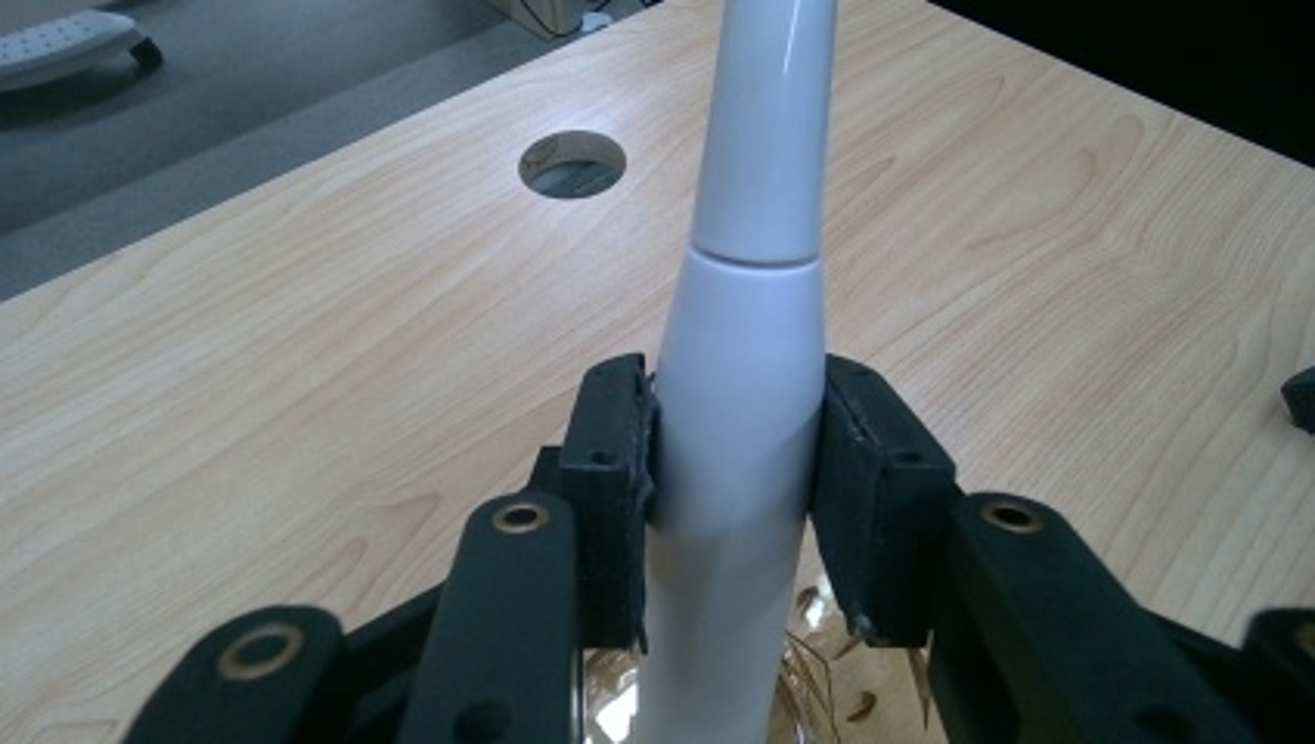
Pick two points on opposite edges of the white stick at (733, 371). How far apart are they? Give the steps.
Real size ≈ 2.2 cm
Edge pixels: (660, 367), (824, 376)
Apparent size = √((824 − 660)² + (376 − 367)²) = 164 px
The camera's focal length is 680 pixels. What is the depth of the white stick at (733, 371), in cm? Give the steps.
Depth = focal length × real size ÷ apparent size = 680 × 2.2 ÷ 164 = 9.1 cm
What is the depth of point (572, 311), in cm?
26.2
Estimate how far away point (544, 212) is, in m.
0.294
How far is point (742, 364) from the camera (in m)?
0.087
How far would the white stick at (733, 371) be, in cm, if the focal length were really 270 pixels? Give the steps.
Depth = focal length × real size ÷ apparent size = 270 × 2.2 ÷ 164 = 3.6 cm
